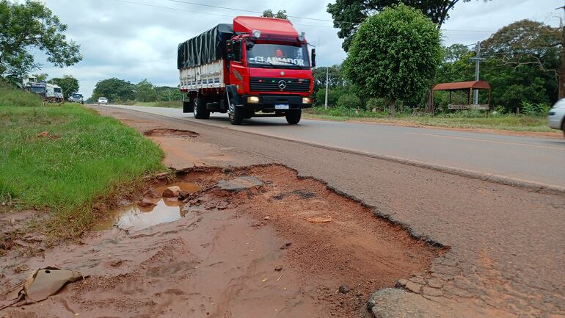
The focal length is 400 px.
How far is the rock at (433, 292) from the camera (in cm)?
226.4
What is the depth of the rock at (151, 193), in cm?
496.5
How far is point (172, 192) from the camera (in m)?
4.941
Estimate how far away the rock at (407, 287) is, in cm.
235.4
